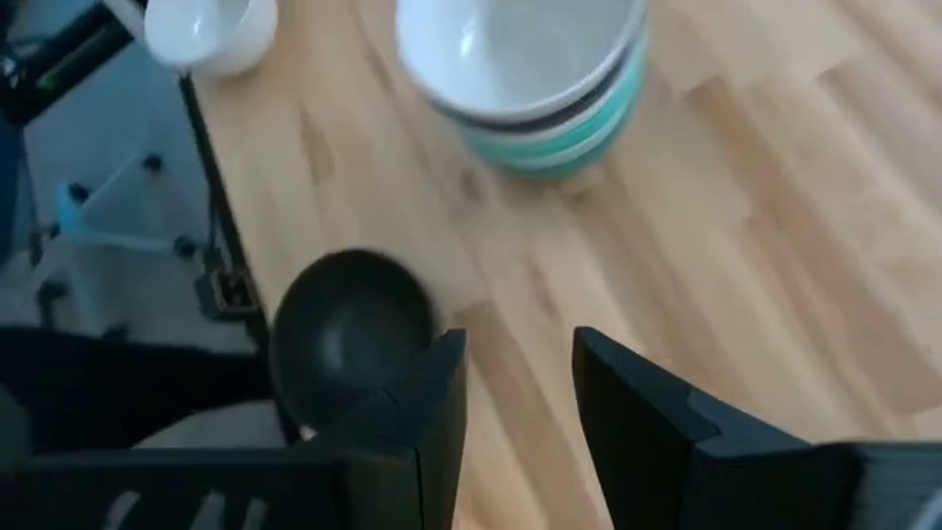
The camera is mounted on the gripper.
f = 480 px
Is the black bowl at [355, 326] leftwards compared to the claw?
Yes.

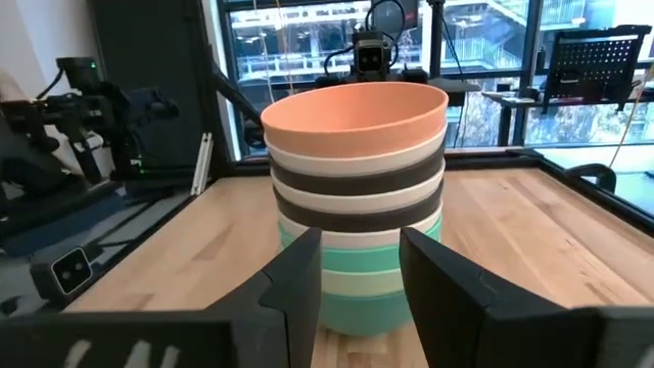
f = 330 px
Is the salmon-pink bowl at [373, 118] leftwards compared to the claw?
No.

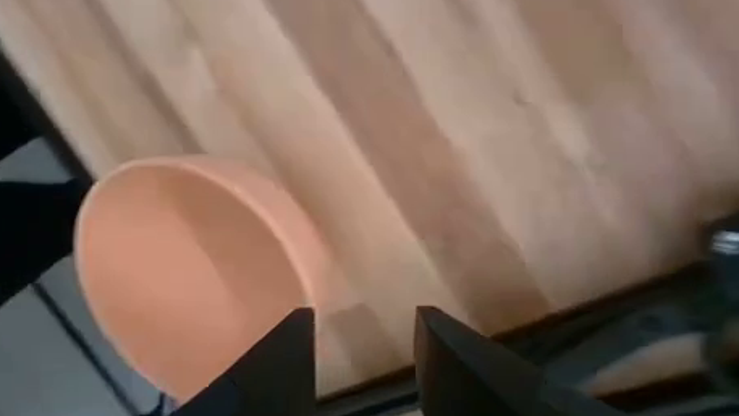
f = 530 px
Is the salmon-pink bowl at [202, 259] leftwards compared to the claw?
Yes.

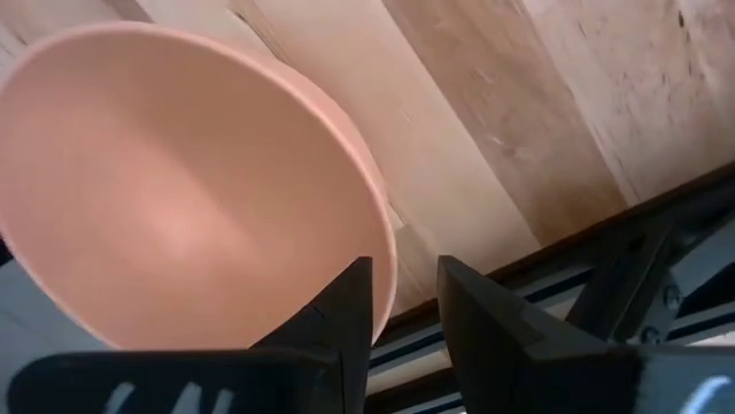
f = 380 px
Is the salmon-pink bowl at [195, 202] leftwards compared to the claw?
Yes.

